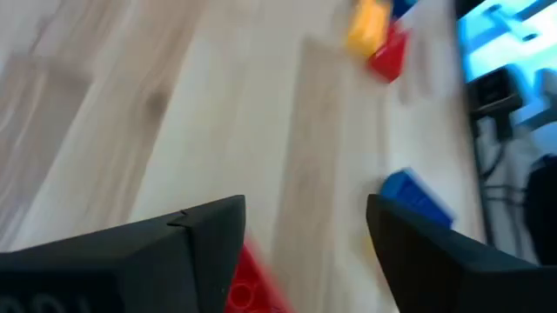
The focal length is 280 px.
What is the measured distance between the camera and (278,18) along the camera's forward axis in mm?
250

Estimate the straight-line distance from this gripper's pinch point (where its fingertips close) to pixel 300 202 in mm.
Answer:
93

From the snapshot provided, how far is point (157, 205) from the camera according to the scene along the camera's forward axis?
0.521 ft

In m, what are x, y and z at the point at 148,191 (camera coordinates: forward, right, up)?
(0.159, -0.075, -0.018)

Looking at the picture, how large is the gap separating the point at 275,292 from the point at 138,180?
4.16 inches

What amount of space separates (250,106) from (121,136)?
8.7cm

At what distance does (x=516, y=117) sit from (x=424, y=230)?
0.34 metres

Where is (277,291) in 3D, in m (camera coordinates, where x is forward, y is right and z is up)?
(0.175, -0.003, -0.083)

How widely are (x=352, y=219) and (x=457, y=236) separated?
151 mm

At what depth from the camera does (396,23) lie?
0.986ft

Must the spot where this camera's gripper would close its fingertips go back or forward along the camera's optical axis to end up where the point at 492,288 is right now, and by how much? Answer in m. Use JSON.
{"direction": "back", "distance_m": 0.059}

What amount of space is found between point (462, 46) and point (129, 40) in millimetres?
424

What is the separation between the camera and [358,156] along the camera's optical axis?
0.24 meters

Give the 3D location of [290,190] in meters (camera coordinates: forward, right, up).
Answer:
(0.201, 0.006, -0.023)

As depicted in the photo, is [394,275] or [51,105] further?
[51,105]

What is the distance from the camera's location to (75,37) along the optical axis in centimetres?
16.7

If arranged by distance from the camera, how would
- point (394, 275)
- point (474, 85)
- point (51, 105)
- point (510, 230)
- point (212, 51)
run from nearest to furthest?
1. point (394, 275)
2. point (51, 105)
3. point (212, 51)
4. point (510, 230)
5. point (474, 85)

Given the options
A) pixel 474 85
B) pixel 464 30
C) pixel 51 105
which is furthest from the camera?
pixel 464 30

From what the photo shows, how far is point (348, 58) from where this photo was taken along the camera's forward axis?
0.909 ft

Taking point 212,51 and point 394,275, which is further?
point 212,51

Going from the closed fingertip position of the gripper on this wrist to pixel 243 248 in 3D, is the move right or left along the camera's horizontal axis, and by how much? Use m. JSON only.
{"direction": "left", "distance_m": 0.033}

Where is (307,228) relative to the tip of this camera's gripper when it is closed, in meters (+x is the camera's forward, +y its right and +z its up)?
(0.089, 0.008, -0.029)

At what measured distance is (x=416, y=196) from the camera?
22.9cm

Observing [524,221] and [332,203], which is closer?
[332,203]

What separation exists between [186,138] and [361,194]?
142mm

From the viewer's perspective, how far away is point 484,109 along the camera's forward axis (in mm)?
326

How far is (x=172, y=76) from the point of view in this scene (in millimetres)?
187
